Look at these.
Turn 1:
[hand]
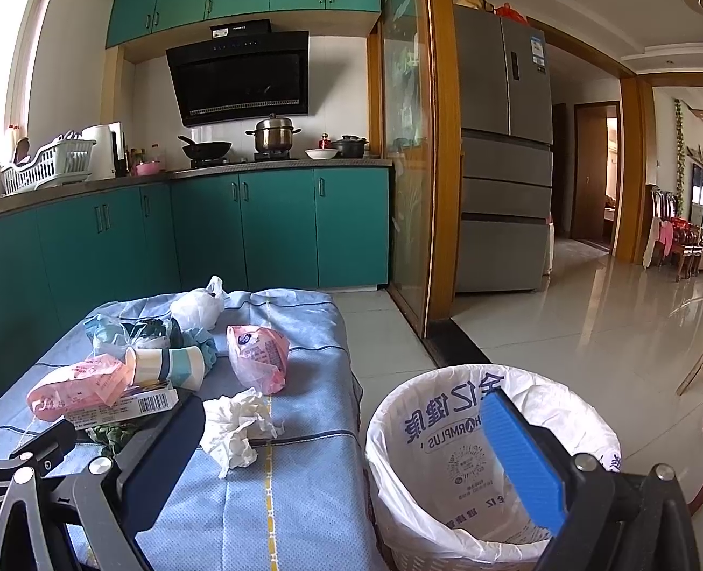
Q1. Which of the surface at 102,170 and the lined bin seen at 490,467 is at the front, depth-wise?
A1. lined bin seen at 490,467

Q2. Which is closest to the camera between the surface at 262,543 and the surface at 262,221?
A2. surface at 262,543

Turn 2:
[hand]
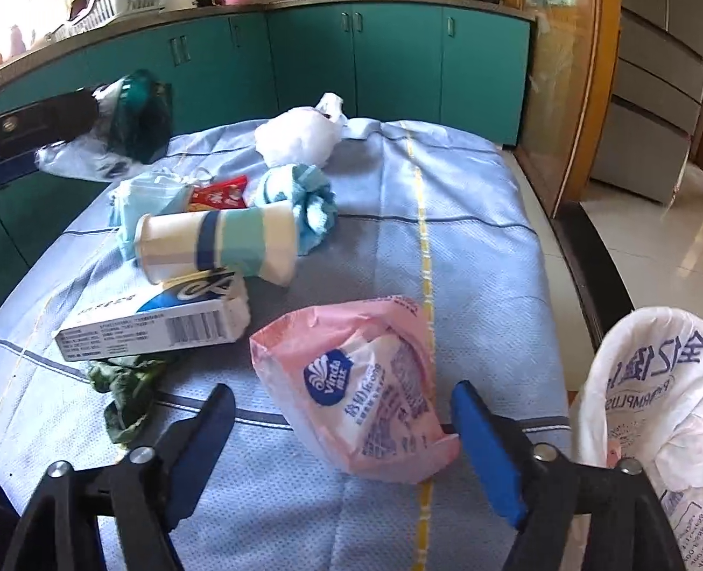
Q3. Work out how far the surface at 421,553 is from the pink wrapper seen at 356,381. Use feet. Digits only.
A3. 0.3

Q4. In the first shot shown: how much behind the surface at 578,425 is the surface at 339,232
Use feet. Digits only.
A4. 5.1

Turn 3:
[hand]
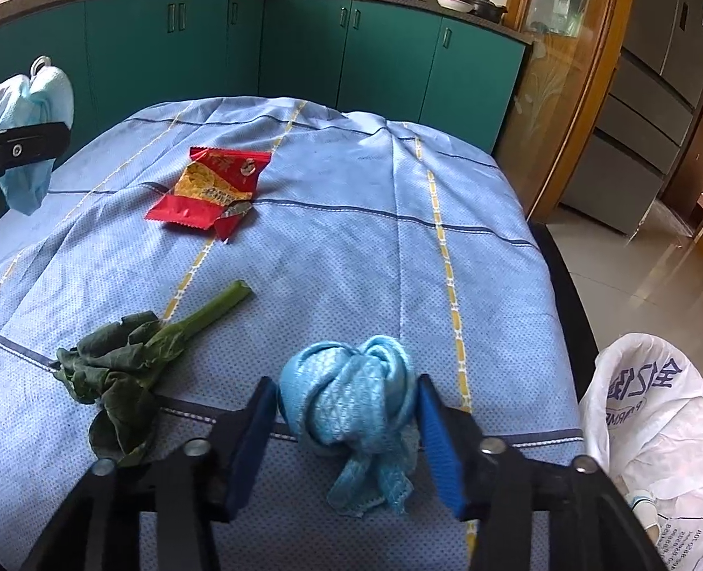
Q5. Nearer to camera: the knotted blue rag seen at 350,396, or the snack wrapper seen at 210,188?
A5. knotted blue rag

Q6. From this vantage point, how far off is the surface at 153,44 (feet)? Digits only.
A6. 2.0

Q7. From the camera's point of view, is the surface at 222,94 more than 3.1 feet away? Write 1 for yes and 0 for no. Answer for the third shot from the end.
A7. 1

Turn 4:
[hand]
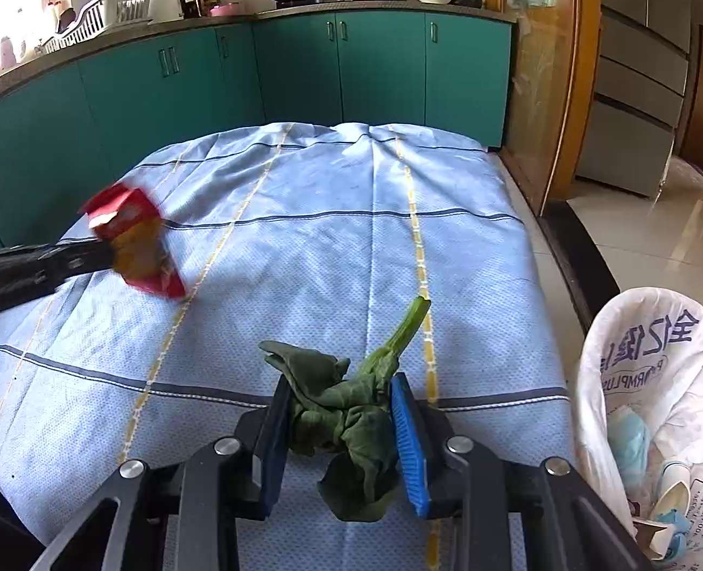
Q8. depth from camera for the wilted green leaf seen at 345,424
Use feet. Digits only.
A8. 0.4

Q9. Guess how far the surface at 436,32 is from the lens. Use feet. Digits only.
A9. 3.8

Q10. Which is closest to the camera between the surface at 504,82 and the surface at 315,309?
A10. surface at 315,309

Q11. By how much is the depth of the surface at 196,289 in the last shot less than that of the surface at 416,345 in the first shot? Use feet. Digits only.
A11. 3.9

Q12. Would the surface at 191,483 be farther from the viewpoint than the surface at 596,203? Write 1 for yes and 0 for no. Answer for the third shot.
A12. 0

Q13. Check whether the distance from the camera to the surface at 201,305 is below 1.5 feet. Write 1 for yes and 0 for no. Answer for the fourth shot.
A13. 1

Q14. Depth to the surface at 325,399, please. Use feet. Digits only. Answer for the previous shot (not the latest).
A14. 0.3

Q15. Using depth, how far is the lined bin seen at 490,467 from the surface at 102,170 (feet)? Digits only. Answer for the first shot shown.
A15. 5.1

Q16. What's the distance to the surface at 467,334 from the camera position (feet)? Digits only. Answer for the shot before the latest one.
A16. 0.6

